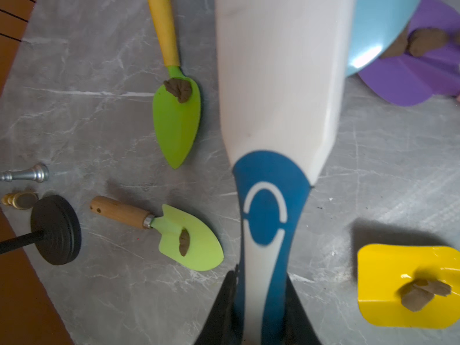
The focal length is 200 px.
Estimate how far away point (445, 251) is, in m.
0.158
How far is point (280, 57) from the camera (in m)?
0.044
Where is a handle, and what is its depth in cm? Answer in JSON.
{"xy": [106, 207], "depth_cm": 25.7}
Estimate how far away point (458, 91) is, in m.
0.149
